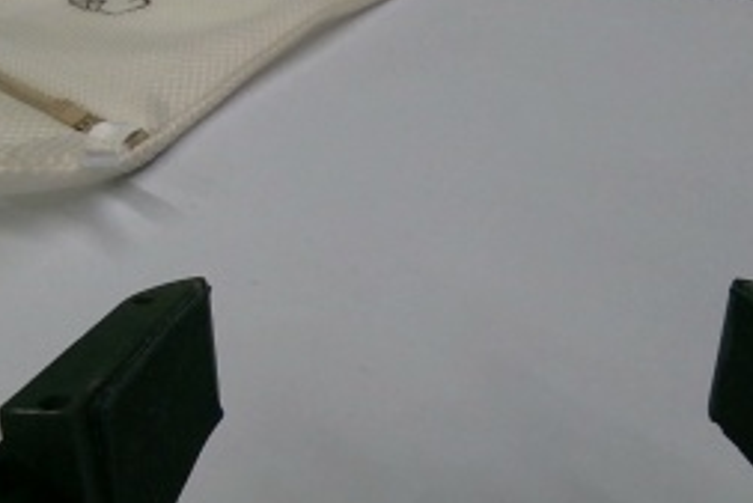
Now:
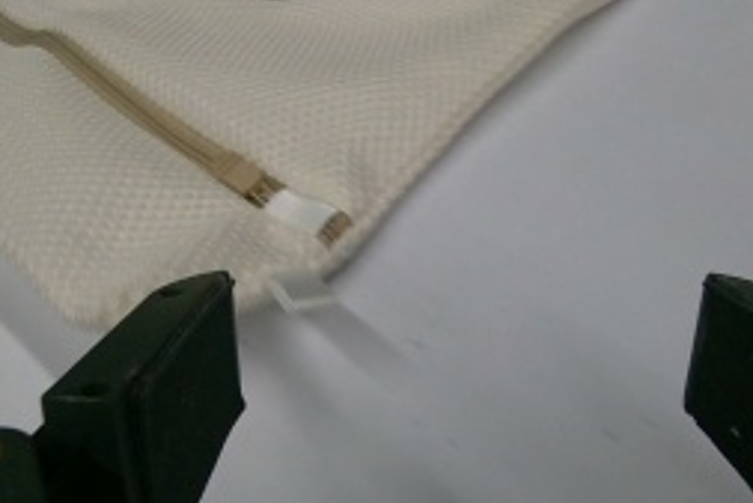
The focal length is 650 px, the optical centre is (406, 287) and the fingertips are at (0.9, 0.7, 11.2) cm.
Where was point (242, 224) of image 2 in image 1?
[66, 138]
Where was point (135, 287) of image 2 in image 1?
out of view
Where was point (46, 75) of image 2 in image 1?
out of view
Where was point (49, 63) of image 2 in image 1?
out of view
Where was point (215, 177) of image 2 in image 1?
[52, 115]
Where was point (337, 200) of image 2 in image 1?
[138, 123]
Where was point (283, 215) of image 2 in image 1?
[100, 135]
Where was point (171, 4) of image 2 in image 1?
[25, 16]
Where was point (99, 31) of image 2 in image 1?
out of view
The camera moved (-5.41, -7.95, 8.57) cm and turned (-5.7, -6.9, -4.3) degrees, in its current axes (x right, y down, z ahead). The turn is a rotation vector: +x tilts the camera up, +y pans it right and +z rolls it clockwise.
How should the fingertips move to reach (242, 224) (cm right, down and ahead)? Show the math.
In image 1: (66, 138)
Lens distortion: small
Without the rotation = (66, 138) rotated by (5.7, 6.9, 4.3) degrees = (166, 56)
Disparity in y = 56 - 224 = -168 px
Pixels from centre = 56 - 287 = -231 px
Depth = (focal length * move down - pixels from centre * move ahead) / disparity = (650 * (-7.95) - (-231) * 8.57) / (-168) = (-5167.5 - (-1979.67)) / (-168) = -3187.83 / (-168) = 19.0 cm
Right of the camera = (x - centre x) * depth / focal length = (242 - 406) * 19.0 / 650 = -4.8 cm
Down from the camera = (y - centre y) * depth / focal length = (224 - 287) * 19.0 / 650 = -1.8 cm
Offset = (right, down, depth) - fingertips = (-4.8, -1.8, 19.0) - (0.9, 0.7, 11.2) = (-5.7, -2.5, 7.8) cm
Would the fingertips close on that exact spot? no
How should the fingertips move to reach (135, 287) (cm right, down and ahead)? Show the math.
In image 1: out of view, so can't triangulate
Depth by eye ~ 16.8 cm
Right of the camera = (x - centre x) * depth / focal length = (135 - 406) * 16.8 / 650 = -7.0 cm
Down from the camera = (y - centre y) * depth / focal length = (287 - 287) * 16.8 / 650 = 0.0 cm
Offset = (right, down, depth) - fingertips = (-7.0, 0.0, 16.8) - (0.9, 0.7, 11.2) = (-7.9, -0.7, 5.6) cm
Would the fingertips close on that exact spot? no
